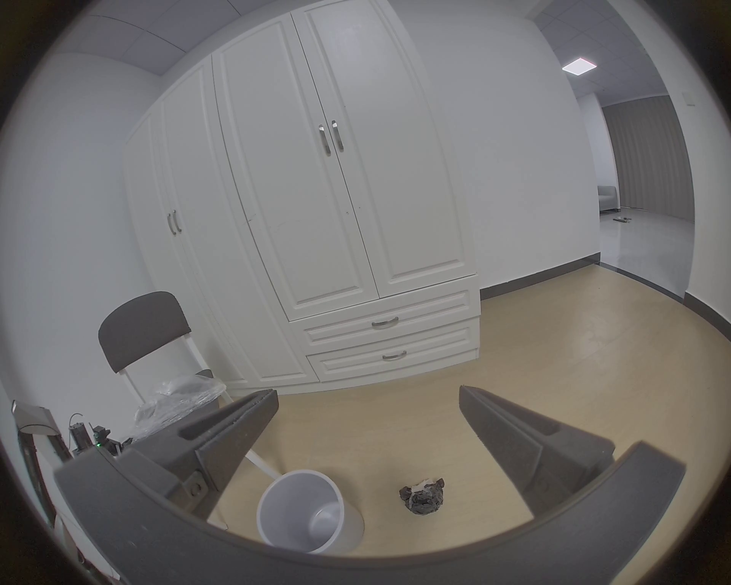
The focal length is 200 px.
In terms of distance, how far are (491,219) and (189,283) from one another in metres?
1.78

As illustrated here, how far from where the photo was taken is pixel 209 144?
0.54 metres

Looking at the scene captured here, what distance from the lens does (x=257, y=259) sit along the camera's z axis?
71.7cm

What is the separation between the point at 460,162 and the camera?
100.8 centimetres

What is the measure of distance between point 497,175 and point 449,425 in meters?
1.42

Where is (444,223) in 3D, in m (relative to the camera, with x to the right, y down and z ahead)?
(0.276, -0.244, 0.648)

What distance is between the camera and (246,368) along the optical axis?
3.079ft

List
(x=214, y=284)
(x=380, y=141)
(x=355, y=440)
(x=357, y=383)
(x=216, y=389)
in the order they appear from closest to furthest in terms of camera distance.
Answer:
(x=216, y=389), (x=380, y=141), (x=355, y=440), (x=214, y=284), (x=357, y=383)

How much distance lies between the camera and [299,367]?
2.985ft

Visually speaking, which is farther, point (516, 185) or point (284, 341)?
point (516, 185)

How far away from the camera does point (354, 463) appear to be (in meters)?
0.58

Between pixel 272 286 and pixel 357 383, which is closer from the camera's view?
pixel 272 286

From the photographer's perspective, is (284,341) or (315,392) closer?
(284,341)

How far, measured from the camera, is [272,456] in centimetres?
65.0

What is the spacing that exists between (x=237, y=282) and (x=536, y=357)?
1395 millimetres

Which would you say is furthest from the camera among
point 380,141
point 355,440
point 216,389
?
point 355,440

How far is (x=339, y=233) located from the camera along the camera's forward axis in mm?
677

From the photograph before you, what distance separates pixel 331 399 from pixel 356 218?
2.774 ft

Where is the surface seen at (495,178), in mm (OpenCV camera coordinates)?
(836, -736, 1027)

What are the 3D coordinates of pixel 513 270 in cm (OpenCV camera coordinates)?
(108.1, -16.3, 124.2)

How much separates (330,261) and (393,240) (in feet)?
0.79

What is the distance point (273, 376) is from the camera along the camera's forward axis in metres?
0.94

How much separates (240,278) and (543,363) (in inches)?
54.57
